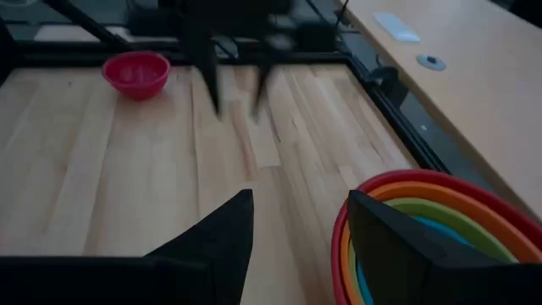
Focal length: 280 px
<question>Estimate depth: the spot at pixel column 306, row 261. Tell me briefly.</question>
<answer>Estimated at 35.1 cm.</answer>
<question>Tell me the distance from the viewpoint to the spot at pixel column 182, row 149. Tell me briefly.</question>
<answer>Approximately 45.0 cm.</answer>
<question>From the camera's point of view, which is nearer: the spot at pixel column 306, row 118 or the spot at pixel column 349, row 186? Tell me briefly.</question>
<answer>The spot at pixel column 349, row 186 is closer to the camera.</answer>
